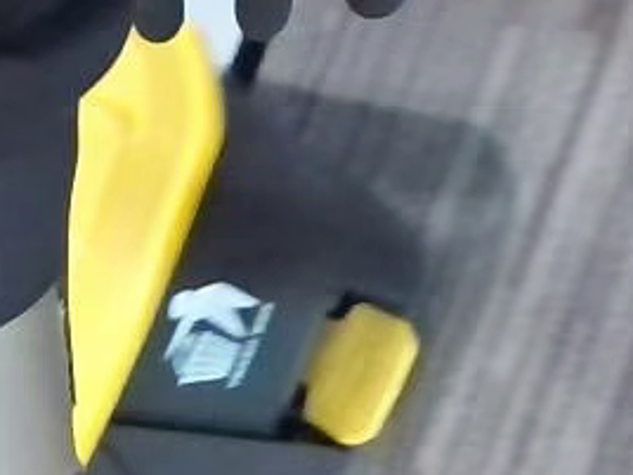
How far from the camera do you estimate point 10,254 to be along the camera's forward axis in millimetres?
63

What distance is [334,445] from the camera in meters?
0.688

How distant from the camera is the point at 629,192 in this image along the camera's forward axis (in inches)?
25.17

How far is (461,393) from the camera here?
25.67 inches

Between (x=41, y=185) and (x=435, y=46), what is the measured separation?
2.386 ft

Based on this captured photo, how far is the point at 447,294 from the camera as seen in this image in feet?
2.228

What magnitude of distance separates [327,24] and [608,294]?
0.405 meters

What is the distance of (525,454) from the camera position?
620mm

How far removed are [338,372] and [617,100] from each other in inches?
13.08

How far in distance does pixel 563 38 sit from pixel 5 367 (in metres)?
0.703

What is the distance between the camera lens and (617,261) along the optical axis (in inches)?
24.86

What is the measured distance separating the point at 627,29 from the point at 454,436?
1.231 feet

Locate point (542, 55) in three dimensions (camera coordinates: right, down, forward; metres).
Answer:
(0.200, -0.168, 0.699)

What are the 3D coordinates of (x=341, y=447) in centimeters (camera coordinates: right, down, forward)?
(1.8, 18.7, 68.2)

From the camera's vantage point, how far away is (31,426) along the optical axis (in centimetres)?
7.1

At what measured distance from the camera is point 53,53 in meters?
0.057

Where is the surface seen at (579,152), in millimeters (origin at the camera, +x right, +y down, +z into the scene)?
(216, -75, 664)
